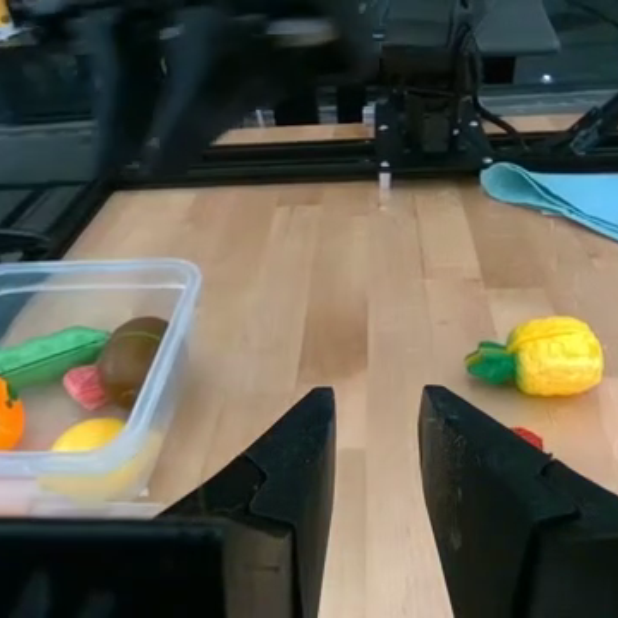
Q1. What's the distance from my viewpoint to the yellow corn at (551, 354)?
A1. 12.9 inches.

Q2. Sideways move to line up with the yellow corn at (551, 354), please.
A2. 4.8 inches to the right.

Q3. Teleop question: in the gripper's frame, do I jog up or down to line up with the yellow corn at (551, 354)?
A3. Down.

